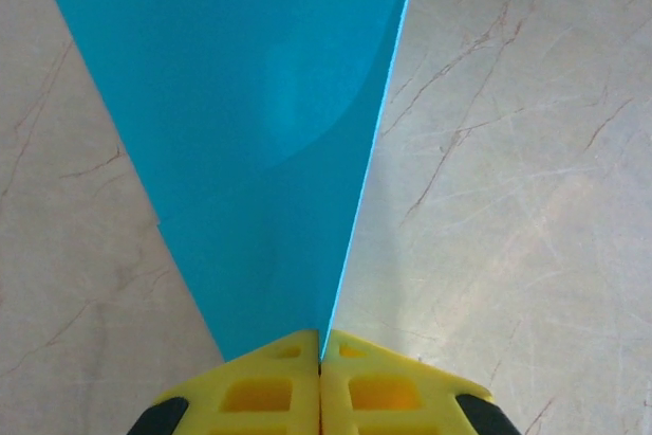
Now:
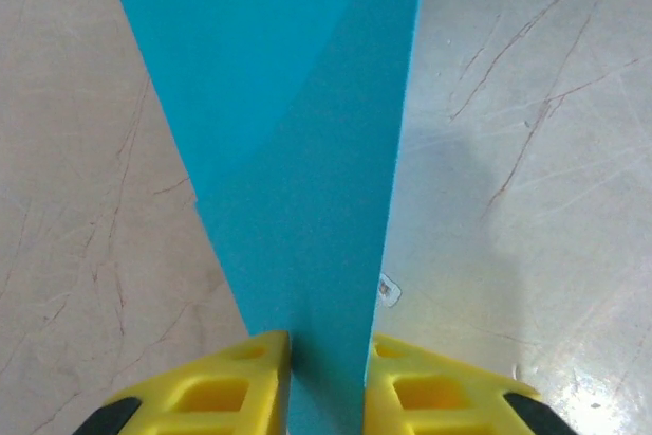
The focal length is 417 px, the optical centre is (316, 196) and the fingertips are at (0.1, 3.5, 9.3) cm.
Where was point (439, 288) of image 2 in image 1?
[359, 288]
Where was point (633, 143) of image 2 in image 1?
[516, 174]
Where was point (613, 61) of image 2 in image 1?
[506, 107]
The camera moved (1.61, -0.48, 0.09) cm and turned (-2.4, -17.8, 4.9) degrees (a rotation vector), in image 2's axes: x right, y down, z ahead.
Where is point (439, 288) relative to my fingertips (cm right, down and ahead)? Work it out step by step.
In image 1: (359, 288)
Lens distortion: small
With the camera's turn undone = (359, 288) rotated by (2.4, 17.8, -4.9) degrees = (506, 267)
Parallax in x = 506 - 439 = 67 px
Pixels from centre = 506 - 316 = 190 px
Depth = (focal length × move right - pixels from centre × move ahead) / parallax = (417 × 1.61 - 190 × 0.09) / 67 = (671.37 - 17.1) / 67 = 654.27 / 67 = 9.8 cm
Right of the camera = (x - centre x) × depth / focal length = (439 - 316) × 9.8 / 417 = 2.9 cm
Down from the camera = (y - centre y) × depth / focal length = (288 - 196) × 9.8 / 417 = 2.2 cm
Offset = (right, down, depth) - fingertips = (2.9, 2.2, 9.8) - (0.1, 3.5, 9.3) = (2.8, -1.3, 0.5) cm
Between the fingers? maybe
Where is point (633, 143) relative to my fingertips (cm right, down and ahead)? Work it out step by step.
In image 1: (516, 174)
Lens distortion: small
With the camera's turn undone = (516, 174) rotated by (2.4, 17.8, -4.9) degrees = (708, 121)
Parallax in x = 708 - 633 = 75 px
Pixels from centre = 708 - 316 = 392 px
Depth = (focal length × move right - pixels from centre × move ahead) / parallax = (417 × 1.61 - 392 × 0.09) / 75 = (671.37 - 35.28) / 75 = 636.09 / 75 = 8.5 cm
Right of the camera ≈ 6.6 cm
Down from the camera ≈ -1.1 cm
Offset = (right, down, depth) - fingertips = (6.6, -1.1, 8.5) - (0.1, 3.5, 9.3) = (6.5, -4.6, -0.8) cm
Between the fingers? no
